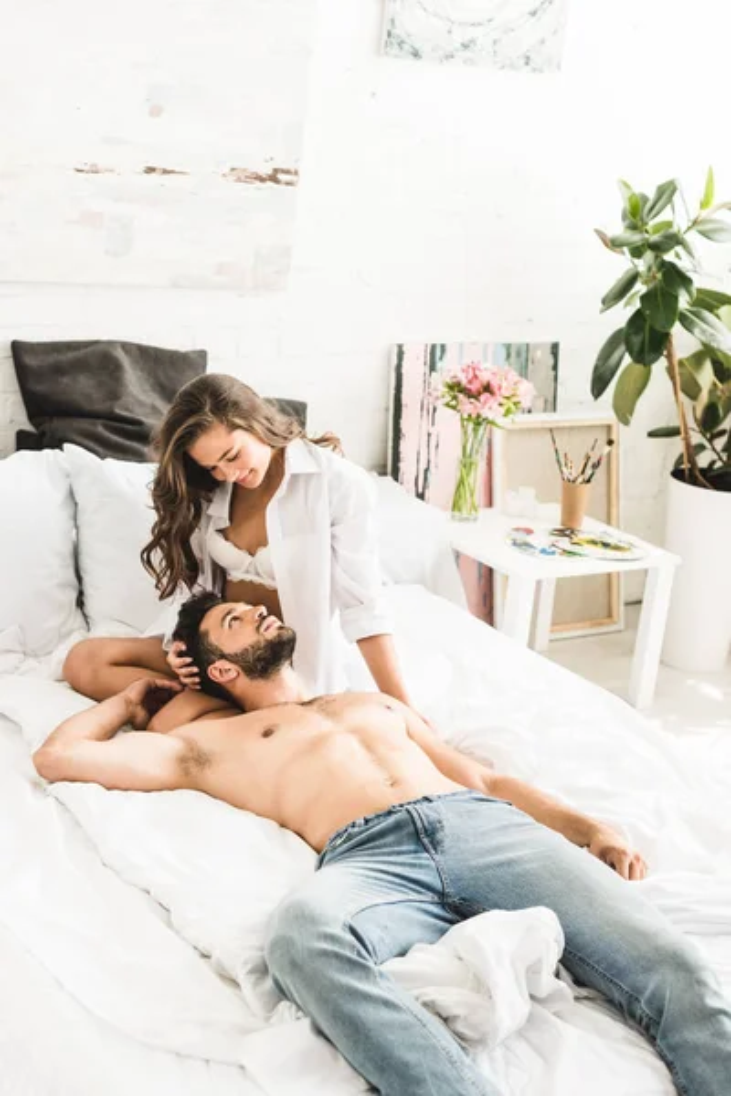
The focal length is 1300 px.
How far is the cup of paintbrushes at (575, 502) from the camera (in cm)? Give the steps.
Opposite edges: (576, 482), (569, 530)
Real size across the view ~ 13.6 cm
Size in pixels = sqrt((576 - 569)**2 + (530 - 482)**2) = 49 px
Distance from the camera = focal length * real size / size in pixels = 1300 * 13.6 / 49 = 360.8 cm
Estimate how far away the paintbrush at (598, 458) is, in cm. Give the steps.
Opposite edges: (609, 438), (588, 484)
Real size across the view ~ 15.2 cm
Size in pixels = sqrt((609 - 588)**2 + (484 - 438)**2) = 51 px
Distance from the camera = focal length * real size / size in pixels = 1300 * 15.2 / 51 = 387.5 cm
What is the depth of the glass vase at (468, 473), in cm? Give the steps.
Opposite edges: (474, 419), (464, 519)
Real size across the view ~ 27.4 cm
Size in pixels = sqrt((474 - 464)**2 + (519 - 419)**2) = 100 px
Distance from the camera = focal length * real size / size in pixels = 1300 * 27.4 / 100 = 356.2 cm
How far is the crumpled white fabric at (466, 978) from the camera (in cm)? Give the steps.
Opposite edges: (405, 993), (554, 913)
Real size across the view ~ 21.2 cm
Size in pixels = sqrt((554 - 405)**2 + (993 - 913)**2) = 169 px
Distance from the camera = focal length * real size / size in pixels = 1300 * 21.2 / 169 = 163.1 cm
